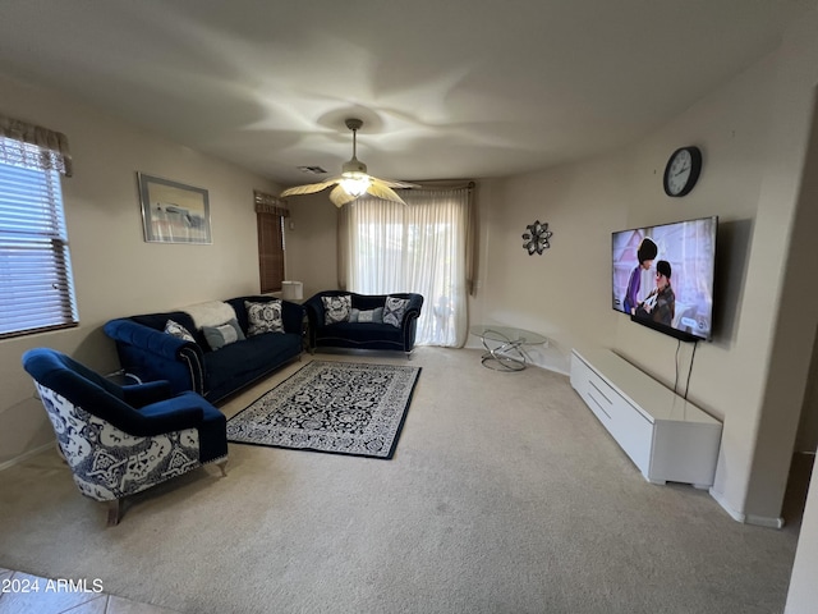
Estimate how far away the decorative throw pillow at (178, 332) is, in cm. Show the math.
Opposite edges: (165, 326), (196, 341)
Physical span ≈ 31.2 cm
Apparent span = sqrt((196 - 165)^2 + (341 - 326)^2) = 34 px
Focal length ≈ 330 px
Distance from the camera = focal length * physical span / apparent span = 330 * 31.2 / 34 = 302.8 cm
